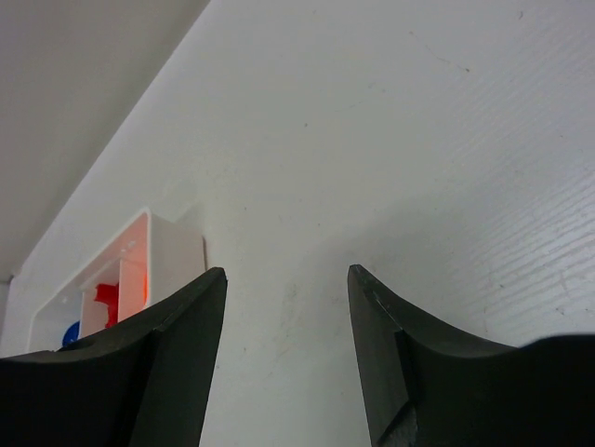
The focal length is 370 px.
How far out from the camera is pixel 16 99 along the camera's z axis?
54.9cm

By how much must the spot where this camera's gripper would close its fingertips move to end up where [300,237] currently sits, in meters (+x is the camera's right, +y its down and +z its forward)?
(0.006, -0.011, 0.117)

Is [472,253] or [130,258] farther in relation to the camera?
[130,258]

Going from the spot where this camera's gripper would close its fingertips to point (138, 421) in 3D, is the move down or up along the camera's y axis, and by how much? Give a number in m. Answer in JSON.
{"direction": "down", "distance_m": 0.018}

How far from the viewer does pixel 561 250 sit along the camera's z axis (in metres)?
0.161

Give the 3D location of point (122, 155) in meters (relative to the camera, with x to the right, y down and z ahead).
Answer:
(-0.268, -0.106, 0.553)

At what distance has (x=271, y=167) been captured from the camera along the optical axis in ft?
1.014

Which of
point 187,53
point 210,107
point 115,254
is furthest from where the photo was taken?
point 187,53

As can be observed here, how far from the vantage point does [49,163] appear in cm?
65.4

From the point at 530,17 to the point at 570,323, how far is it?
161 mm

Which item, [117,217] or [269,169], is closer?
[269,169]

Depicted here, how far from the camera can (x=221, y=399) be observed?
27.7 centimetres

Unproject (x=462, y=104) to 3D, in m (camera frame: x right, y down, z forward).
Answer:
(0.094, -0.070, 0.210)

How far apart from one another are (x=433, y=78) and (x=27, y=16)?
53.3 cm

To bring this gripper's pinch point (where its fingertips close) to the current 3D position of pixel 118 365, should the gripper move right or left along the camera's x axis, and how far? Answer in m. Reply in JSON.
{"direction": "left", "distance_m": 0.026}

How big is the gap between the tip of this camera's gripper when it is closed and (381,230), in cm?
9.4

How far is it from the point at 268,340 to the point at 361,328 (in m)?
0.157

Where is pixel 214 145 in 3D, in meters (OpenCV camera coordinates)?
(-0.088, -0.083, 0.380)

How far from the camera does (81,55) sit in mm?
530

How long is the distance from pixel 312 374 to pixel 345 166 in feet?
0.456

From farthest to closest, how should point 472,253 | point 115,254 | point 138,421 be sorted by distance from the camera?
point 115,254
point 472,253
point 138,421

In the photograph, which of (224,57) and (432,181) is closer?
(432,181)

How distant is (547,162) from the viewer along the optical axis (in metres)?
0.174

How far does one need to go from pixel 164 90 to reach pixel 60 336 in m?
0.349

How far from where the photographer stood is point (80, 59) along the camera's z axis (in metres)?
0.533

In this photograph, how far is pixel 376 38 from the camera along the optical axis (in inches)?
10.59

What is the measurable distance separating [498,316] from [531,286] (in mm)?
20
